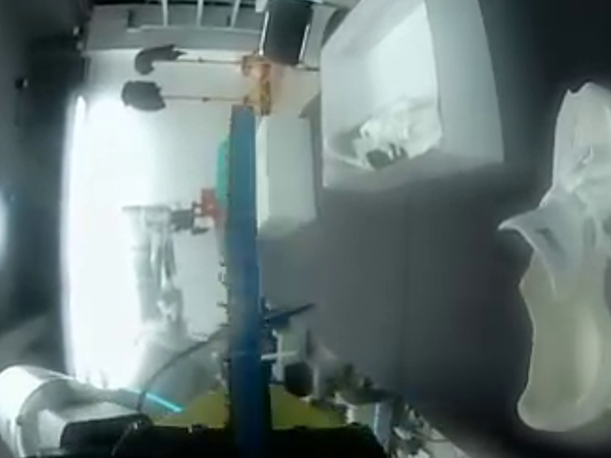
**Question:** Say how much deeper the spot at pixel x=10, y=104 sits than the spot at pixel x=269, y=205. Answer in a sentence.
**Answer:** From the viewpoint, the spot at pixel x=10, y=104 is farther than the spot at pixel x=269, y=205 by approximately 7.5 feet.

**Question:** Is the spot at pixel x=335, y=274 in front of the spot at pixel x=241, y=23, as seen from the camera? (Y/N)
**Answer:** Y

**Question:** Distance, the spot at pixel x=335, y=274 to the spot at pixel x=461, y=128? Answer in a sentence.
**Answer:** The distance separating the spot at pixel x=335, y=274 and the spot at pixel x=461, y=128 is roughly 2.0 feet.

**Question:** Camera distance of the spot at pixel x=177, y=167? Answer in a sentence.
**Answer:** The camera is separated from the spot at pixel x=177, y=167 by 14.1 feet.

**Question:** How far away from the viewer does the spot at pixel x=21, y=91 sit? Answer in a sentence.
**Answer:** The distance between the lens and the spot at pixel x=21, y=91 is 11.8 feet.

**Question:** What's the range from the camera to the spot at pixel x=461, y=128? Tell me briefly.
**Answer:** The spot at pixel x=461, y=128 sits 1.3 feet from the camera.

